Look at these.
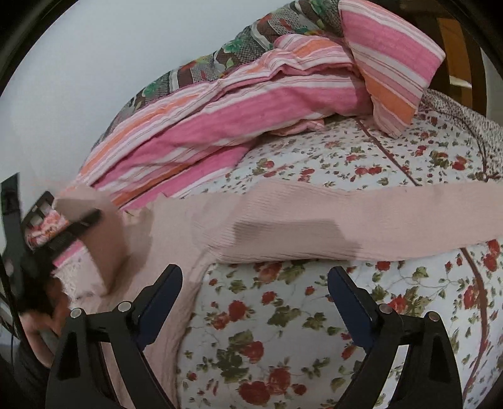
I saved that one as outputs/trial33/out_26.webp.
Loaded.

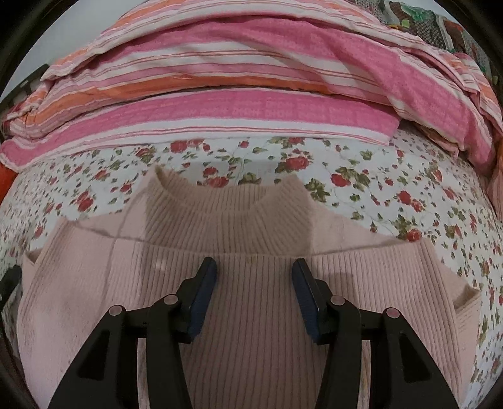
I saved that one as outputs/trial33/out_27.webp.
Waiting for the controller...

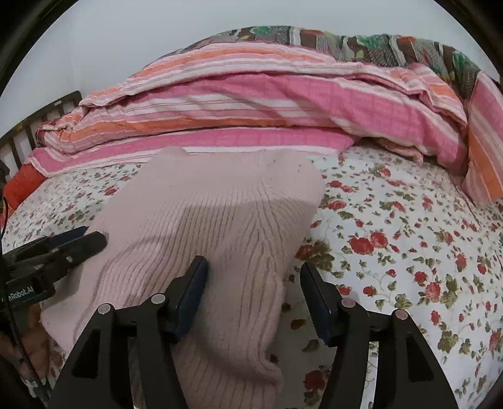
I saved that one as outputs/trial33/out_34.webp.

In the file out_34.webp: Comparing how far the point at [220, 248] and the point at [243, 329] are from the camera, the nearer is the point at [243, 329].
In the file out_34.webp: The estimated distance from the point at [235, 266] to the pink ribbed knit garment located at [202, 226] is 45 millimetres.
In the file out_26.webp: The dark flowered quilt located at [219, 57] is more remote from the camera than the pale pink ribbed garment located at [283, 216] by 183 millimetres.
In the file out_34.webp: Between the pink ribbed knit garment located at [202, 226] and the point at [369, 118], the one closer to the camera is the pink ribbed knit garment located at [202, 226].
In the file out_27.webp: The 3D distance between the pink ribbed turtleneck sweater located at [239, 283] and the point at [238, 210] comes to 55 millimetres.
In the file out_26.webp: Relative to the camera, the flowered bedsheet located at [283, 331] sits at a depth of 123 millimetres.
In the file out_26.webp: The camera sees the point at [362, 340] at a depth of 61 millimetres.
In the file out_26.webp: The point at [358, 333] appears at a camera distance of 65 millimetres.
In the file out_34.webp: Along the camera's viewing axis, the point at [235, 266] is 102 millimetres out.
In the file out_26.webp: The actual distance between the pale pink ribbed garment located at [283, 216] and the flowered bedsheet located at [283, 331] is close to 118 millimetres.
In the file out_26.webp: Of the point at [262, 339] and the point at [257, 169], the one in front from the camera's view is the point at [262, 339].
